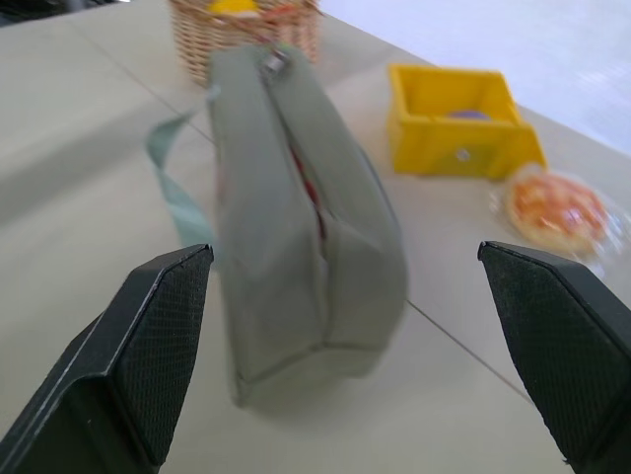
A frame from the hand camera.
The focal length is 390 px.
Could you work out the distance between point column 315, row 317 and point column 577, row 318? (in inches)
roughly 4.9 inches

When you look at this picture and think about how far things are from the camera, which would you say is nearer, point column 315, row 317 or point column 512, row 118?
point column 315, row 317

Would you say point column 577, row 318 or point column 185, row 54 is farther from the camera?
point column 185, row 54

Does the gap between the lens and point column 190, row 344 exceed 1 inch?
yes

